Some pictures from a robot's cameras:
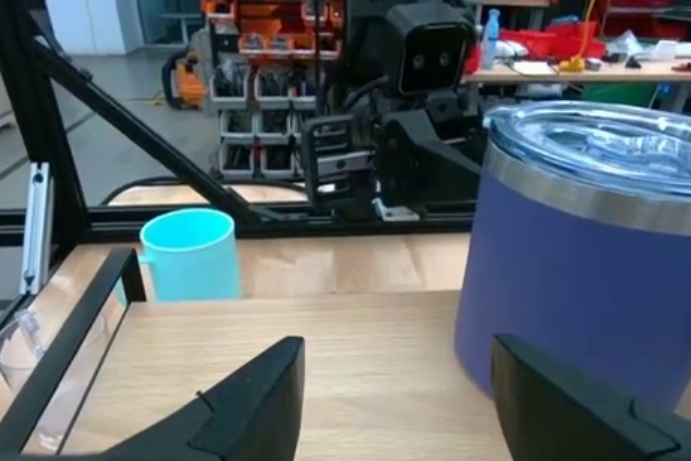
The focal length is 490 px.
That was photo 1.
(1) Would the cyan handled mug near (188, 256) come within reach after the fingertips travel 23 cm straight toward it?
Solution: Nope.
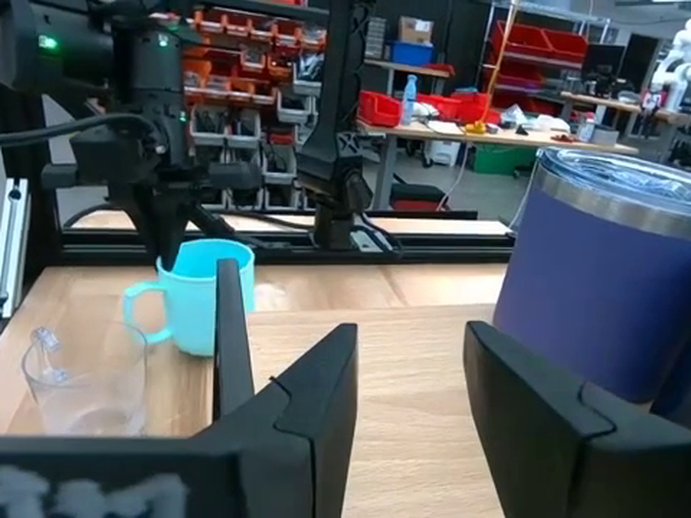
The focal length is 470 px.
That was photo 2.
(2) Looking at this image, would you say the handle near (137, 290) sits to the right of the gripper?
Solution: Nope.
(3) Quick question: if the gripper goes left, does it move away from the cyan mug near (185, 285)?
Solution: Nope.
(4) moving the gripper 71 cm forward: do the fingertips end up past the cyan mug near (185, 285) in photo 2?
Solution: Yep.
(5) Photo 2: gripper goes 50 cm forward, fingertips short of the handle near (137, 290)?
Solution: Nope.
